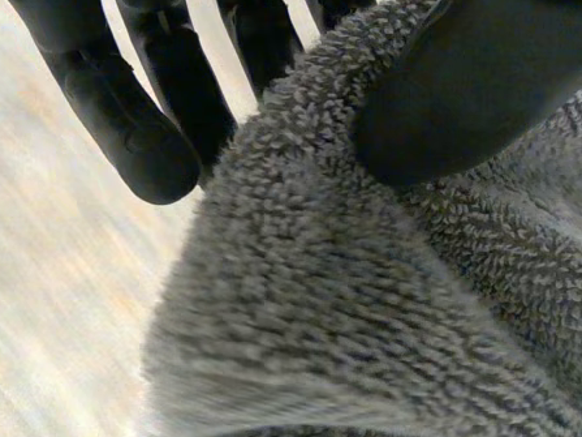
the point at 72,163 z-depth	586 mm.
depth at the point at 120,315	627 mm.
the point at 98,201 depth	601 mm.
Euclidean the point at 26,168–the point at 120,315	200 mm.
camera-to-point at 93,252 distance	609 mm.
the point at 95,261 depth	611 mm.
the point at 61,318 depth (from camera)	611 mm.
